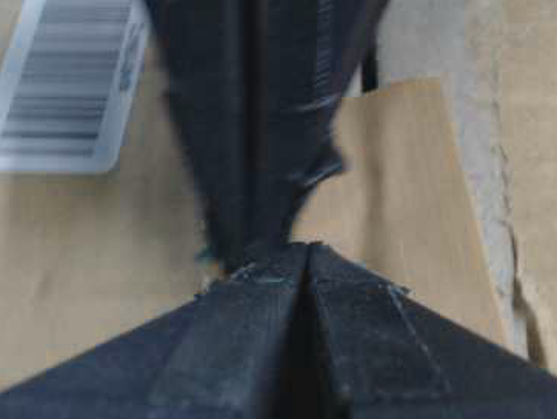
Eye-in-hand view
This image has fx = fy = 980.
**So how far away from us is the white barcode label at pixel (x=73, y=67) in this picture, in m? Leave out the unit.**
0.185

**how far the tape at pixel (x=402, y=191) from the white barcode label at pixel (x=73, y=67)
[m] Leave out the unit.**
0.068

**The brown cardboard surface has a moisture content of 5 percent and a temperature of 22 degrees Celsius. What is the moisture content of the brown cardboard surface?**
5 percent

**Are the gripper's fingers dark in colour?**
Yes, the gripper's fingers are dark.

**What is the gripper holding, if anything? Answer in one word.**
Nothing

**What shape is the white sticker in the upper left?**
It is a rectangle with rounded corners.

